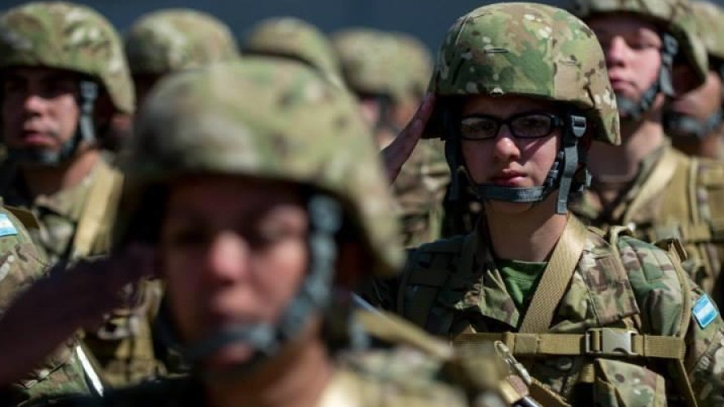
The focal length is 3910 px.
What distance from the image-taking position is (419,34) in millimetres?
38673

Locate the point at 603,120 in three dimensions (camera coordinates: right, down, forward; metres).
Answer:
(0.78, -0.27, 12.52)

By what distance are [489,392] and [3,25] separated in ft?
30.9

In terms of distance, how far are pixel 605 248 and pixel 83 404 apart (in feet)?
14.0

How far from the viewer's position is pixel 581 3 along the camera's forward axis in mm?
15425

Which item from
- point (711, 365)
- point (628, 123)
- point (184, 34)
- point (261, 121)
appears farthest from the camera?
point (184, 34)

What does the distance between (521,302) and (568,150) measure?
52cm

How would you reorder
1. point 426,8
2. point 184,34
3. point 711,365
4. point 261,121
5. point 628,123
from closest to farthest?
point 261,121, point 711,365, point 628,123, point 184,34, point 426,8

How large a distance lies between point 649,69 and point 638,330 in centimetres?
325

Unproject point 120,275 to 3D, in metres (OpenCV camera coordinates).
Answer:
(-0.49, 0.15, 7.92)

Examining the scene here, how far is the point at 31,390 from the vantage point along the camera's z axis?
11.6 metres

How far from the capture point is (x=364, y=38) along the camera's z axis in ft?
97.7

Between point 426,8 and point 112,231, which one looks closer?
point 112,231

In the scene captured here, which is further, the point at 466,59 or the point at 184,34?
the point at 184,34

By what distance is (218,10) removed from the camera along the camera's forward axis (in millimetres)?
38970

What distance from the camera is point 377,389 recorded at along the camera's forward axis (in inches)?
315

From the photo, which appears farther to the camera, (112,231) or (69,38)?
(69,38)

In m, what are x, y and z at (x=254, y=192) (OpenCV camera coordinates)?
(-0.21, -0.02, 7.55)

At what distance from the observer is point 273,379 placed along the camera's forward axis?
7.70 metres

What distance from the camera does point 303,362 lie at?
777cm

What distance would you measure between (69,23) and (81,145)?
85 centimetres

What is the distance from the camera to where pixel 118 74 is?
17.7m

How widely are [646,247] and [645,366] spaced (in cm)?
59
